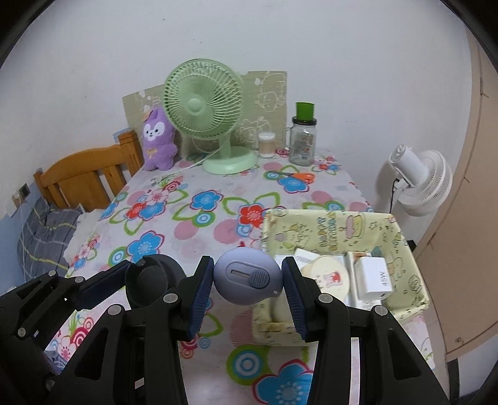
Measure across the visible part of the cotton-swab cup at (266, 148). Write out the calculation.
Actual span ≈ 8.5 cm
Endpoints: (266, 131), (266, 158)
Apparent span = 158 - 131 = 27 px
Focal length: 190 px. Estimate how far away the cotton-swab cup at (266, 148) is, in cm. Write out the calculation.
Distance = focal length · actual span / apparent span = 190 · 8.5 / 27 = 59.8 cm
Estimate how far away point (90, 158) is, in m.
0.617
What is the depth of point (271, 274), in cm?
11.1
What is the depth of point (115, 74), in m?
0.439
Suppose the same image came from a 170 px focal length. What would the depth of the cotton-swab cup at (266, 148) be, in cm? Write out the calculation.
Distance = focal length · actual span / apparent span = 170 · 8.5 / 27 = 53.5 cm
